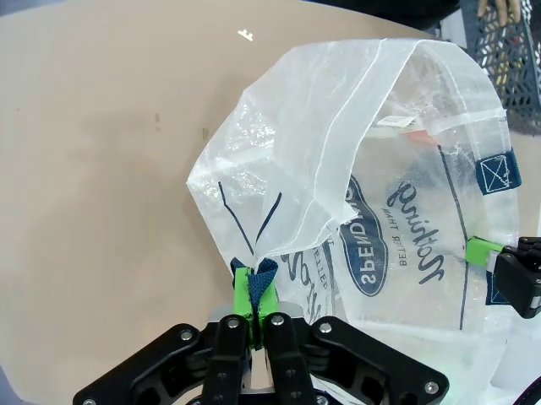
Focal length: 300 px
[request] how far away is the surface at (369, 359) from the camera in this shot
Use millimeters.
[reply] The depth is 89 mm.
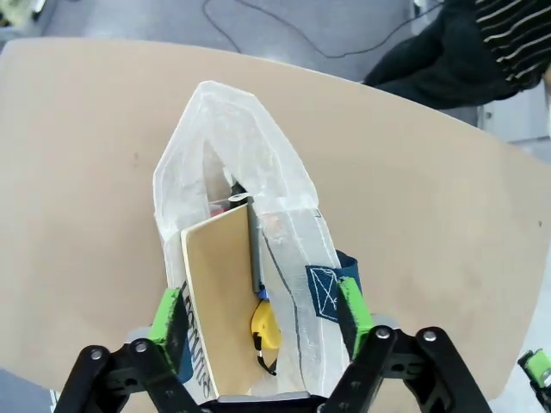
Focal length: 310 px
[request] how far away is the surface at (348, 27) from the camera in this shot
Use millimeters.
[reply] The depth is 1392 mm.
